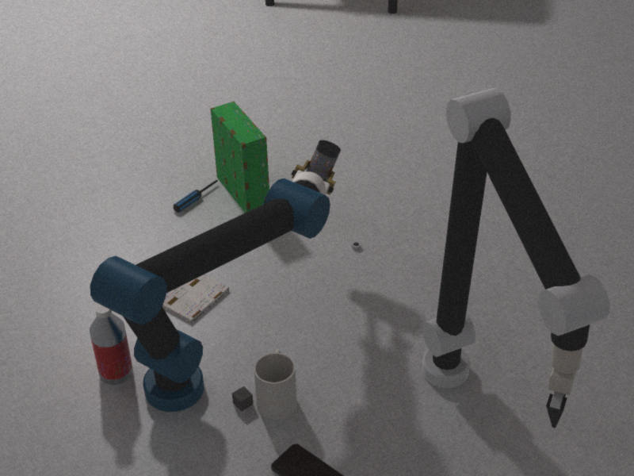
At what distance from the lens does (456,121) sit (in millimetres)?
1685

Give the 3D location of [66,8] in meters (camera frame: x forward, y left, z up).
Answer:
(3.285, 0.773, 0.709)

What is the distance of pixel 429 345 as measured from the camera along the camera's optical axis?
2061 mm

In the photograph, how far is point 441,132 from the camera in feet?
9.02

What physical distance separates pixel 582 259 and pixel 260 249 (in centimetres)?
72.4

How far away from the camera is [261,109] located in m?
2.85

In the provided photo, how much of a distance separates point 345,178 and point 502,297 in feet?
1.75

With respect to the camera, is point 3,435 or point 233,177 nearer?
point 3,435

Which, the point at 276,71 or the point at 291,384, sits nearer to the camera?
the point at 291,384

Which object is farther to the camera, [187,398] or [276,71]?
[276,71]

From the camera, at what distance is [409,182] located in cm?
259.5

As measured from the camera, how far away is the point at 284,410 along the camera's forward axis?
2027 millimetres

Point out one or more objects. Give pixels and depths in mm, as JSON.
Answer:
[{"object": "screwdriver", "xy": [190, 198], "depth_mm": 2528}]

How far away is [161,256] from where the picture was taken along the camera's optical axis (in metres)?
1.86

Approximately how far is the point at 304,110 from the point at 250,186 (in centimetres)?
45.5

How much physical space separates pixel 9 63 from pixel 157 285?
148.1cm

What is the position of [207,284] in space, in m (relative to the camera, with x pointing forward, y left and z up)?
(2.315, 0.239, -0.101)

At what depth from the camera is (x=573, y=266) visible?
1581 mm
